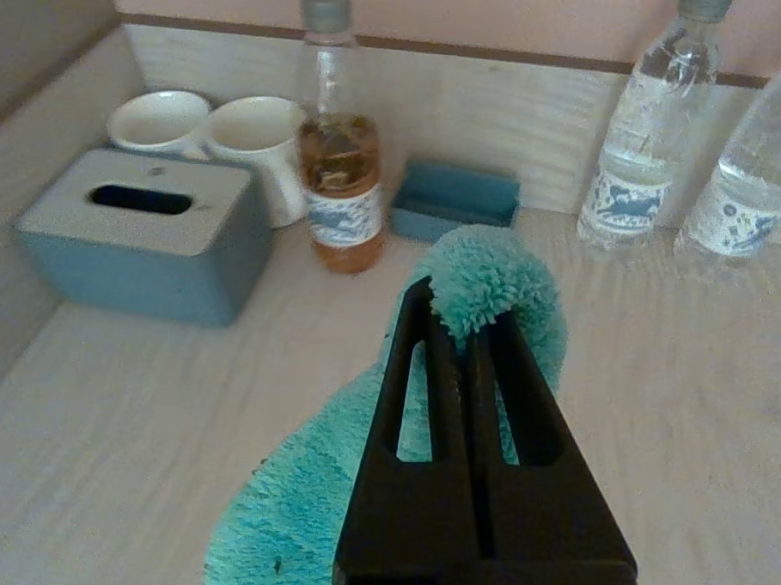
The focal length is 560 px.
Side to side, the width of the grey tissue box is about 13.6 cm.
The teal tray is at a depth of 52.6 cm.
The camera depth at the amber bottle is 43.0 cm.
The depth of the tabletop is 41.4 cm.
The picture puts the grey tissue box at a depth of 41.5 cm.
